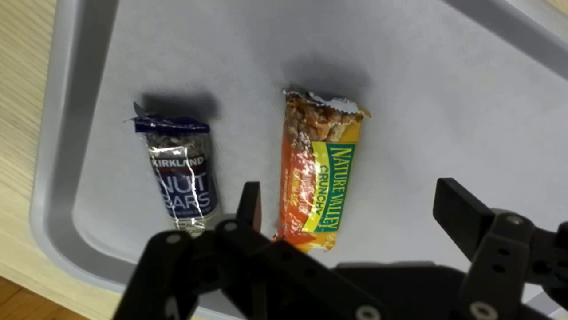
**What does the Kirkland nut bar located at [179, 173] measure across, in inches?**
around 1.4 inches

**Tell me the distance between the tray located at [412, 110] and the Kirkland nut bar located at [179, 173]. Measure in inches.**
around 5.7 inches

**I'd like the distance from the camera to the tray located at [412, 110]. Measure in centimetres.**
around 19.4 centimetres

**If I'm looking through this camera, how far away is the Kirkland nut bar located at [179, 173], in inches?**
around 7.7 inches

